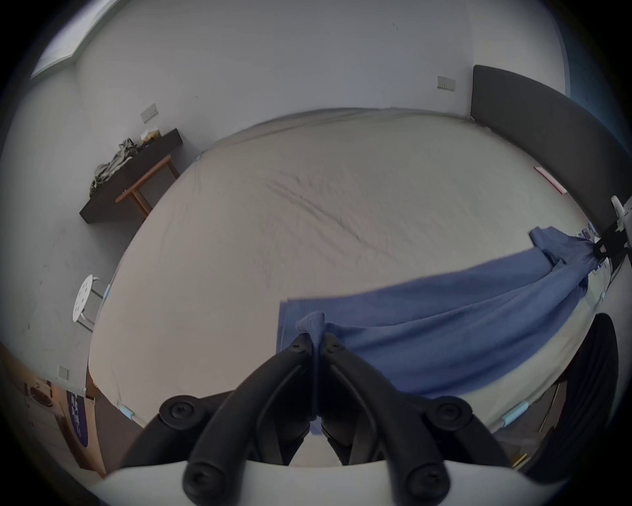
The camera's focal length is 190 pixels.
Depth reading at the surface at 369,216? Around 32.6 cm
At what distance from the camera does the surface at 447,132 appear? Around 61.6 cm
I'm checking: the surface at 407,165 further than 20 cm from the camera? Yes
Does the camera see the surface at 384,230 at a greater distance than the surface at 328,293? Yes
